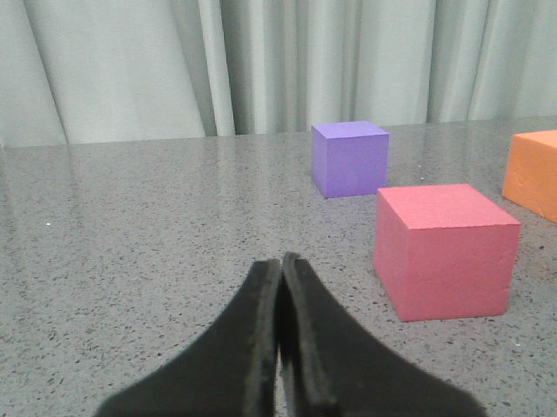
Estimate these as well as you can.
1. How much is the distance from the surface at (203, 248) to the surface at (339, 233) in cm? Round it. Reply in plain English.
Taking depth into account, the surface at (203, 248) and the surface at (339, 233) are 11 cm apart.
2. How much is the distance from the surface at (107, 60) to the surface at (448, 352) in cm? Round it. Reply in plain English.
Taking depth into account, the surface at (107, 60) and the surface at (448, 352) are 56 cm apart.
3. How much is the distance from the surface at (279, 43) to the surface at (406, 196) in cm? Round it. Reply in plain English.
Taking depth into account, the surface at (279, 43) and the surface at (406, 196) are 45 cm apart.
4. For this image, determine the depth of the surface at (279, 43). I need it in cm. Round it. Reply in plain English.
The camera depth at the surface at (279, 43) is 65 cm.
